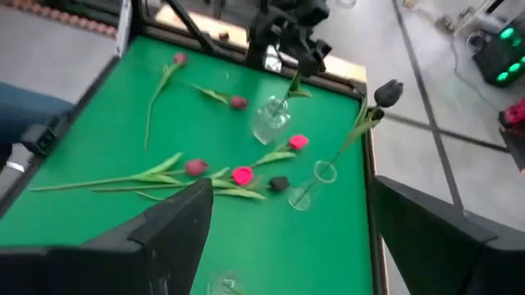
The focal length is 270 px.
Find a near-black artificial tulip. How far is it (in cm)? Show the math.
Pixel: (389, 93)
Edge pixels: (384, 85), (395, 102)
Apparent size = √((395 − 384)² + (102 − 85)²) = 20 px
Physical size ≈ 3.2 cm
Distance = focal length × physical size / apparent size = 270 × 3.2 / 20 = 43.2 cm
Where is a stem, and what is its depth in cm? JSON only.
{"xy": [110, 180], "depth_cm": 54.2}
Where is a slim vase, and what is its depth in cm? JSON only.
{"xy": [307, 192], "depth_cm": 57.8}
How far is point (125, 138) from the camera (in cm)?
60.2
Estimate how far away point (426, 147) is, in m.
2.026
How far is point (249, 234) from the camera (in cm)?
55.1
